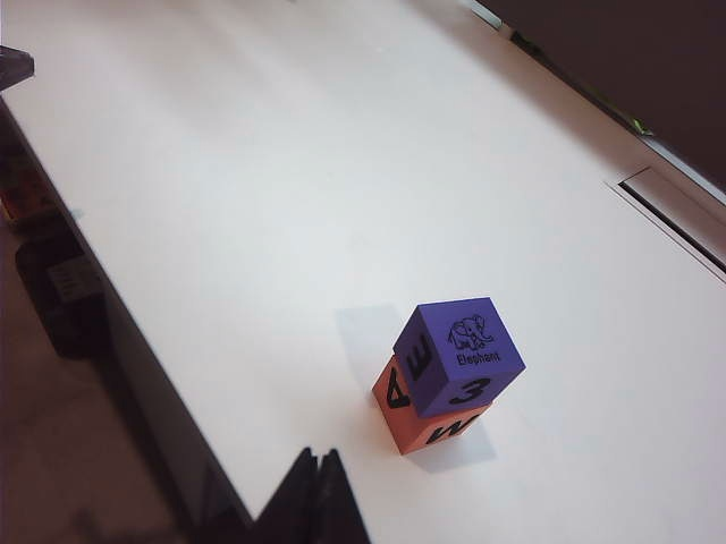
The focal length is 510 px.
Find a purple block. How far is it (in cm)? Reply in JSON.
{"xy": [455, 348], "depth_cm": 28.5}
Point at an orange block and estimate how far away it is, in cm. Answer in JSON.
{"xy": [414, 433], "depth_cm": 31.9}
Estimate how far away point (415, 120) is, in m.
0.602
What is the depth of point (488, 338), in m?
0.295
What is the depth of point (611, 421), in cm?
40.7
